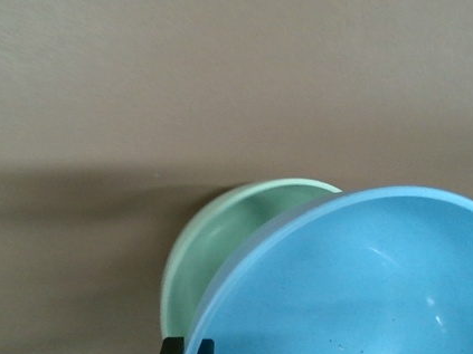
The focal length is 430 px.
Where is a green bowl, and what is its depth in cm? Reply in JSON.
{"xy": [227, 221], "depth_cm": 23.7}
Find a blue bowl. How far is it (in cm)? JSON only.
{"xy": [391, 307], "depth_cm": 17.0}
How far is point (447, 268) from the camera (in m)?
0.156
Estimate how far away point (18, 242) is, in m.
0.232
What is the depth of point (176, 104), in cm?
24.5
